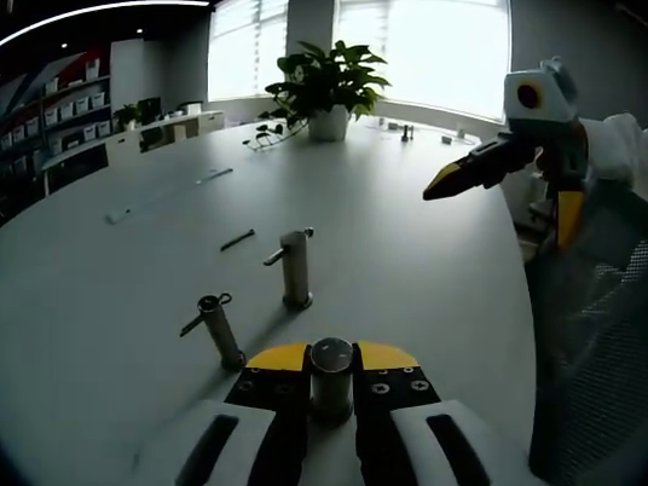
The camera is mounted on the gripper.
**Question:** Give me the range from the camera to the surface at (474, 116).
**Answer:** 1775mm

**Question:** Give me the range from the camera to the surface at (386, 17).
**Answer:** 1697mm

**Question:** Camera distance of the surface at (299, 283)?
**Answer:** 198mm

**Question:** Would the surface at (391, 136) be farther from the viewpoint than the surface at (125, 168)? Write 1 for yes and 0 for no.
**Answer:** 1

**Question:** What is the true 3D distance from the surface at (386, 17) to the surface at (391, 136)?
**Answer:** 1883mm

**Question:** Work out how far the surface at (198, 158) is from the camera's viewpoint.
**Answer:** 626mm

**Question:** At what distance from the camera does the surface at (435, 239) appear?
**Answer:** 309mm

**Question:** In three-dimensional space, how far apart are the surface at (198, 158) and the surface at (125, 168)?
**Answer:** 283mm

